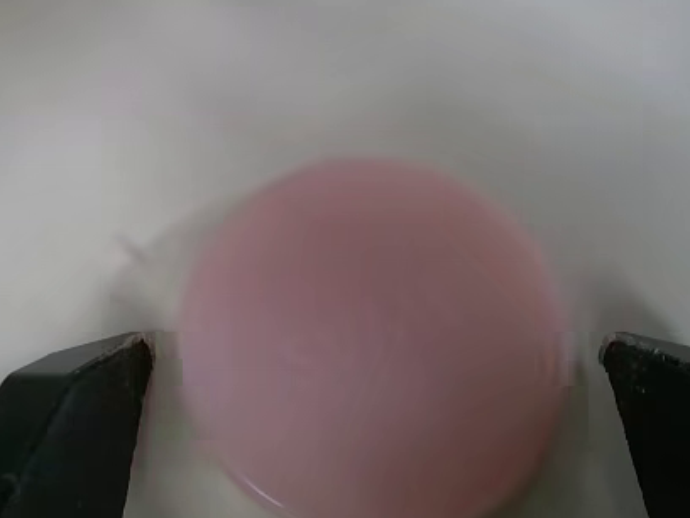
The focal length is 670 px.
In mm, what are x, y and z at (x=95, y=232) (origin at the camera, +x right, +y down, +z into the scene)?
(-43, -5, 113)

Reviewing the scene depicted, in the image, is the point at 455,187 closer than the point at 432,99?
Yes

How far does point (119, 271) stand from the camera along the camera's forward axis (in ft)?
0.361

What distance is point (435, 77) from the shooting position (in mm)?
127

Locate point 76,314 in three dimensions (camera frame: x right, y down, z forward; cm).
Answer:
(-4.4, 0.9, 10.7)

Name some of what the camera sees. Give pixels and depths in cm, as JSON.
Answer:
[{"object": "round pink makeup sponge", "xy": [372, 342], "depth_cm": 8.5}]

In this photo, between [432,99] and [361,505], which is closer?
[361,505]

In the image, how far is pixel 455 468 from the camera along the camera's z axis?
0.270ft

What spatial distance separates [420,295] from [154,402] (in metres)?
0.044

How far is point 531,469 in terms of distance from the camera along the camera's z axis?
0.095 meters

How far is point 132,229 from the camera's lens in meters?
0.114

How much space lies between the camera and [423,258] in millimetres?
89

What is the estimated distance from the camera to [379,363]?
0.276 ft

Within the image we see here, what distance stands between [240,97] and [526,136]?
52 mm

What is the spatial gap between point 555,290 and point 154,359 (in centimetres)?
6.4

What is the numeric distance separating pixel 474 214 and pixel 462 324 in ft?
0.052

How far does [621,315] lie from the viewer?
107mm

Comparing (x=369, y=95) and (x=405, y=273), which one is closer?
(x=405, y=273)
